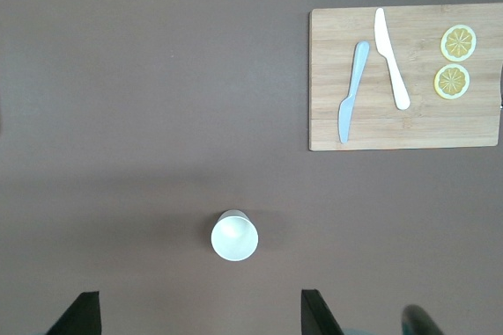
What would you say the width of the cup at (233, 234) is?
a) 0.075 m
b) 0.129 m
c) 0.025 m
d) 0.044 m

a)

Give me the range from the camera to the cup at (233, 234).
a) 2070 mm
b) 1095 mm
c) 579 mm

c)

